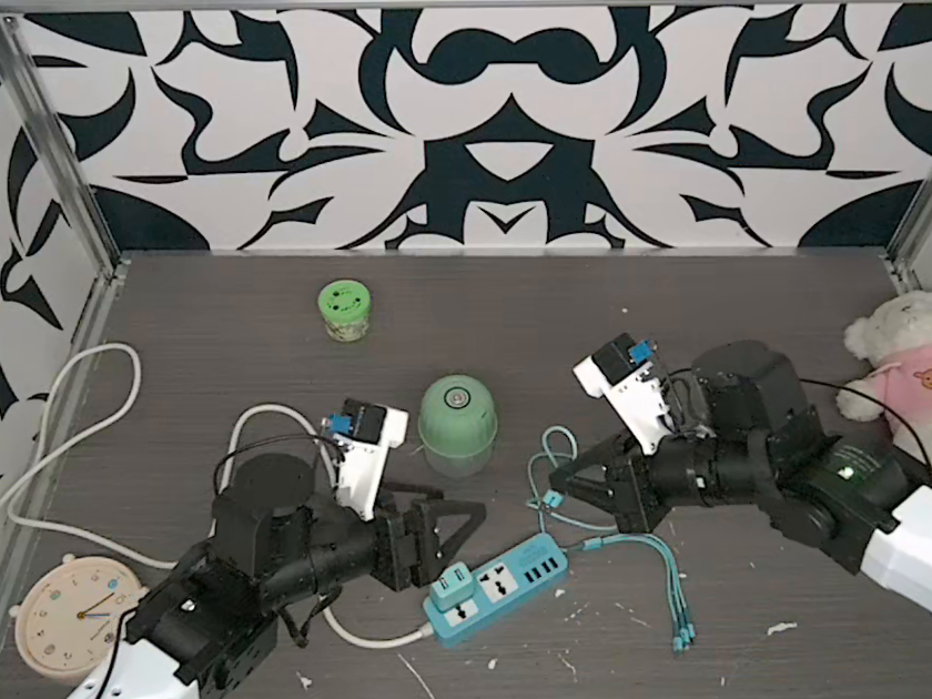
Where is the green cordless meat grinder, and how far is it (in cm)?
(459, 423), 92.4 cm
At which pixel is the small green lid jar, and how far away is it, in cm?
(343, 303), 109.8 cm
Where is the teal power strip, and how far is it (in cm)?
(525, 568), 89.4 cm
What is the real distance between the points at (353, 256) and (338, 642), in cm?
57.3
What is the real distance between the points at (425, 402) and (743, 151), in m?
0.570
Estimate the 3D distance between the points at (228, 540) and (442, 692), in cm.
37.6
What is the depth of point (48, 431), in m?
1.082
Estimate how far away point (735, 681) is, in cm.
85.2
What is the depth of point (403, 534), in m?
0.650
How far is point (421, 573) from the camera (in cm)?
65.5
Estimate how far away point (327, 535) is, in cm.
64.9
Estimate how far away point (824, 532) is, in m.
0.536
